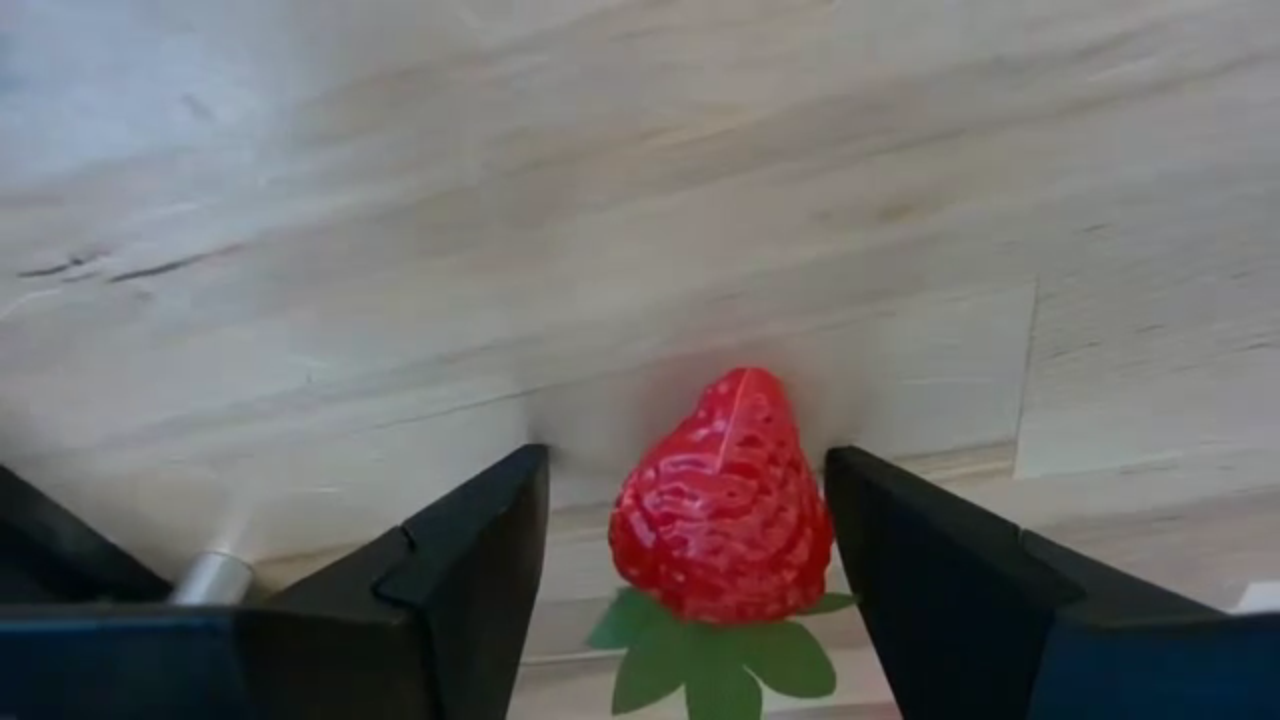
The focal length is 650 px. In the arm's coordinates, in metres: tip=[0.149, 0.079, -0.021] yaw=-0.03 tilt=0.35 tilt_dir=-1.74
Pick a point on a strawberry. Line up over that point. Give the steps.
Strawberry: pixel (721, 507)
Spot straight below the gripper: (705, 479)
Gap right in the image ≈ 0.002 m
Gap up in the image ≈ 0.014 m (as if seen from straight overhead; perspective puts the point's pixel below the landing spot)
Image right, in the arm's axes = (cos(yaw), sin(yaw)) = (cos(-0.03), sin(-0.03)) = (1.000, -0.030)
Image up, in the arm's axes = (-sin(yaw), cos(yaw)) = (0.030, 1.000)
Move = gap right × image right + gap up × image up = 0.002 × (1.000, -0.030) + 0.014 × (0.030, 1.000) = (0.002, 0.014) m
New position = tip + move = (0.149, 0.079) + (0.002, 0.014) = (0.151, 0.093) m
Distance to move = √(0.002² + 0.014²) = 0.014 m
Lined up before moving (within 0.02 m)? 0.014 < 0.02, so yes
